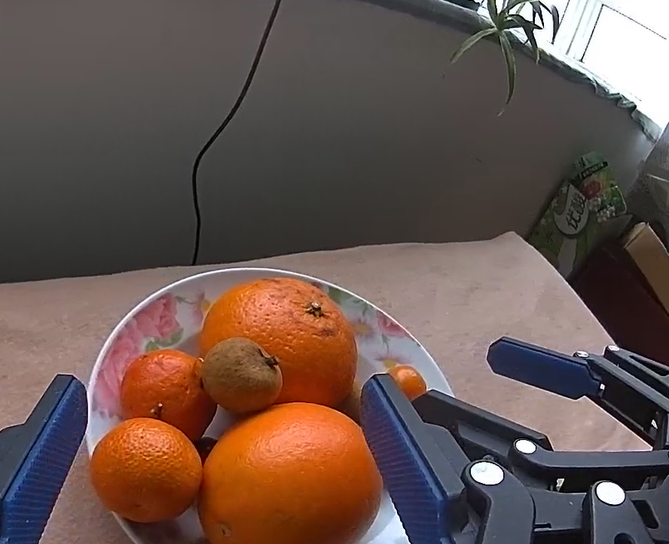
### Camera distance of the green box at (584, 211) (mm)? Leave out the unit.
759

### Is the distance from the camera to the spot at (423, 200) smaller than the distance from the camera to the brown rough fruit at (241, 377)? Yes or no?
No

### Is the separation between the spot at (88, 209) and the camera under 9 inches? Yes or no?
No

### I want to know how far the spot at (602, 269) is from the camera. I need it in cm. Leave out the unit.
78

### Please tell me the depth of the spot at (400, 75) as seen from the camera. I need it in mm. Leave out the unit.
443

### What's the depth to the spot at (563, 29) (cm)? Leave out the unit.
166

